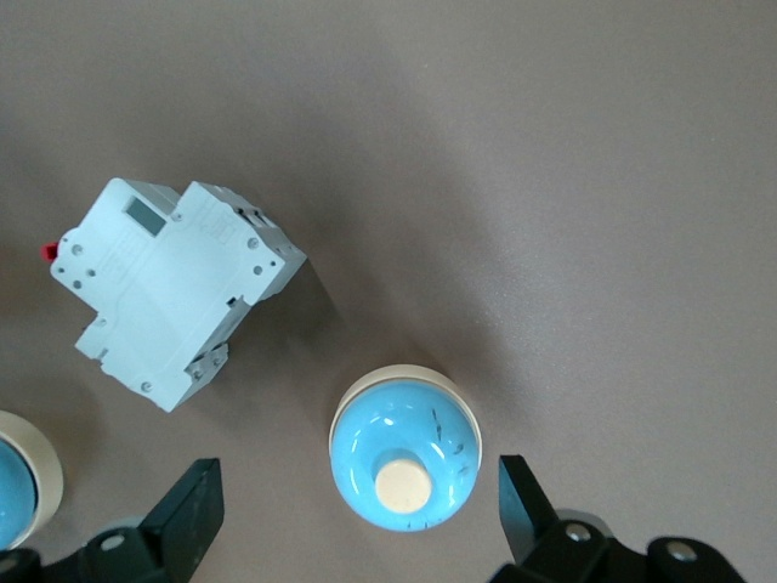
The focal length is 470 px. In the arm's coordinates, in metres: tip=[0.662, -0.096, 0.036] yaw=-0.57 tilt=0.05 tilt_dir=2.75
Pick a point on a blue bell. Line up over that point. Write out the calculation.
Blue bell: at (404, 462)
Spot straight below the gripper: (362, 456)
Error right in the image ≈ 0.016 m
Error up in the image ≈ 0.002 m
Image right, in the arm's axes = (cos(yaw), sin(yaw)) = (cos(-0.57), sin(-0.57)) = (0.842, -0.540)
Image up, in the arm's axes = (-sin(yaw), cos(yaw)) = (0.540, 0.842)
Move = error right × image right + error up × image up = 0.016 × (0.842, -0.540) + 0.002 × (0.540, 0.842) = (0.015, -0.007) m
Target = tip + move = (0.662, -0.096) + (0.015, -0.007) = (0.677, -0.103) m
Distance to move = √(0.015² + (-0.007)²) = 0.017 m
Lined up already (within 0.02 m)? 0.017 < 0.02, so yes
